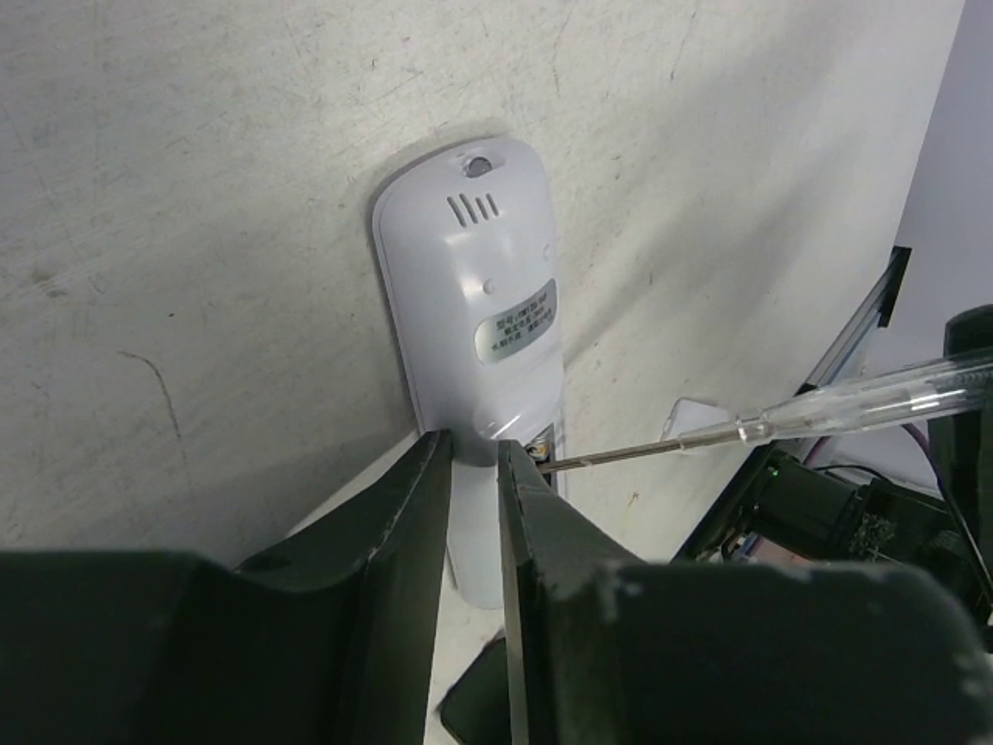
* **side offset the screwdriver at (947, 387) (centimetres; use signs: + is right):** 11
